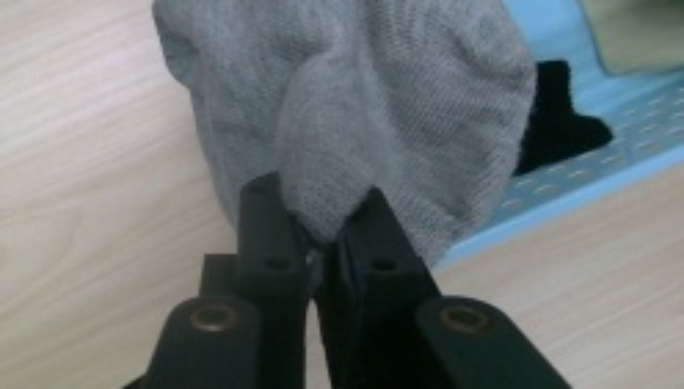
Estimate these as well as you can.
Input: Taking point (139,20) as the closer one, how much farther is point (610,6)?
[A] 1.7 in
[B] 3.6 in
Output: A
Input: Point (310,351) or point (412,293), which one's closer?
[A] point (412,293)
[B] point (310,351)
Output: A
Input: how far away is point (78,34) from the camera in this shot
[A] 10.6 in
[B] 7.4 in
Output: A
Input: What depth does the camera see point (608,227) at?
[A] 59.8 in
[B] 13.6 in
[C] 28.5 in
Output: B
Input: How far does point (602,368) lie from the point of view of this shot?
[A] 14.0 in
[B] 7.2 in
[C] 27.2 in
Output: A
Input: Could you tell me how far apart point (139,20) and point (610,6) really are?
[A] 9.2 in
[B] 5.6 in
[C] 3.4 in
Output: A
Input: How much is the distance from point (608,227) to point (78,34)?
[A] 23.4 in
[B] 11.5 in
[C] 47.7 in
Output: B
